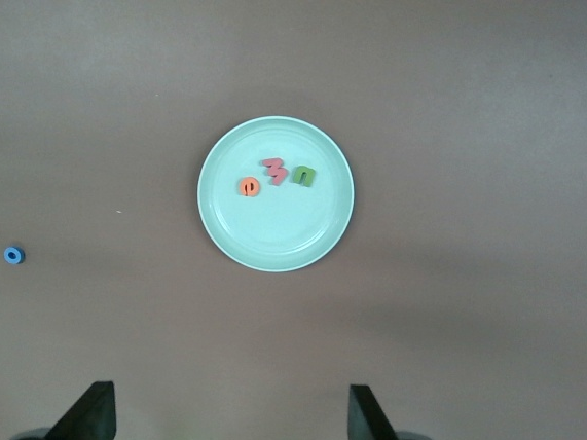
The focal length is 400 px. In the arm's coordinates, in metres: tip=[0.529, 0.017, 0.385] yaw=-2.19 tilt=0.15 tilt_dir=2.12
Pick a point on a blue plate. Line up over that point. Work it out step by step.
Blue plate: at (278, 230)
Spot straight below the gripper: (267, 220)
Gap right in the image ≈ 0.013 m
Gap up in the image ≈ -0.015 m
Image right, in the arm's axes = (cos(yaw), sin(yaw)) = (cos(-2.19), sin(-2.19)) = (-0.580, -0.814)
Image up, in the arm's axes = (-sin(yaw), cos(yaw)) = (0.814, -0.580)
Move = gap right * image right + gap up * image up = 0.013 * (-0.580, -0.814) + (-0.015) * (0.814, -0.580) = (-0.020, -0.002) m
New position = tip + move = (0.529, 0.017) + (-0.020, -0.002) = (0.509, 0.015) m
Length of the move = sqrt((-0.020)^2 + (-0.002)^2) = 0.02010 m
Lined up already (within 0.02 m)? 0.02010 >= 0.02, so no
